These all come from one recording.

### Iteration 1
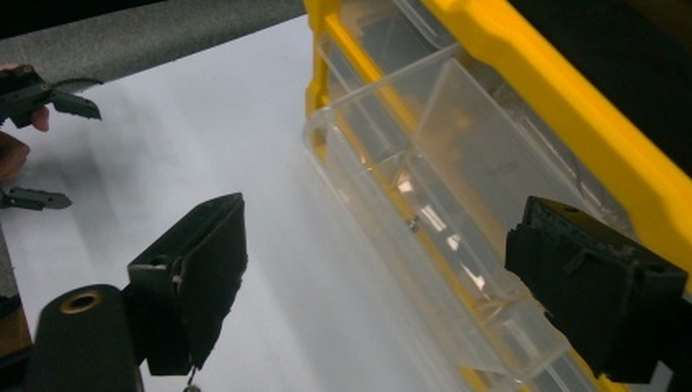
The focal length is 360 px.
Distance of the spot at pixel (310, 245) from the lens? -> 0.420 metres.

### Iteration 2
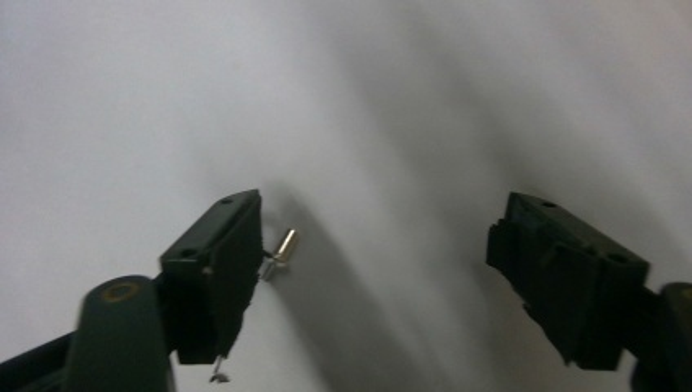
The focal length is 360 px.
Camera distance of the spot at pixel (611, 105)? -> 0.115 metres.
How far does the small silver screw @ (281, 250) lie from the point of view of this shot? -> 0.112 metres.
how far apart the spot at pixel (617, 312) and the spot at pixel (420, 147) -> 0.068 metres.
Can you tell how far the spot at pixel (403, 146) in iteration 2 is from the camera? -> 0.115 metres.
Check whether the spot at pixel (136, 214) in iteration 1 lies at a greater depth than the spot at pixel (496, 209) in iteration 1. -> Yes.

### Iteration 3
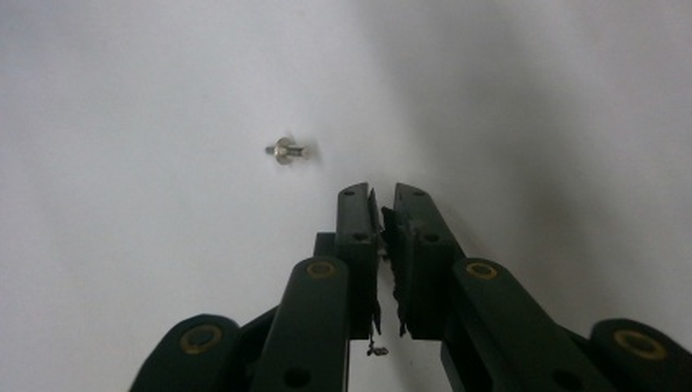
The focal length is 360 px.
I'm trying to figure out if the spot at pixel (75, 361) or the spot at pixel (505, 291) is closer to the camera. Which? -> The spot at pixel (505, 291).
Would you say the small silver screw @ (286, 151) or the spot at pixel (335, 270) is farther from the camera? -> The small silver screw @ (286, 151).
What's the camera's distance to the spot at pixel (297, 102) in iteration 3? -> 0.127 metres.
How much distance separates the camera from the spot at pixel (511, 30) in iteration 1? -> 0.139 metres.
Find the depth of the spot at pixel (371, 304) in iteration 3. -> 0.078 metres.
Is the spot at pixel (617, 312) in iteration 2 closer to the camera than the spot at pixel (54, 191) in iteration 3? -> Yes.
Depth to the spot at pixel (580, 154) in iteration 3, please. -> 0.122 metres.
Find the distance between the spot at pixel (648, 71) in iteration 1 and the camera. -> 0.135 metres.
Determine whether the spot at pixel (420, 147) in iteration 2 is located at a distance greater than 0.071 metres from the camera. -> Yes.
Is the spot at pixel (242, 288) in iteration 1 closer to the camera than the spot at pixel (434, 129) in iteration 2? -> No.
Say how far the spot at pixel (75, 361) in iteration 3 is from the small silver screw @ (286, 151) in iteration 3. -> 0.108 metres.
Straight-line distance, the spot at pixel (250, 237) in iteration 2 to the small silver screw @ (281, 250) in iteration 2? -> 0.030 metres.
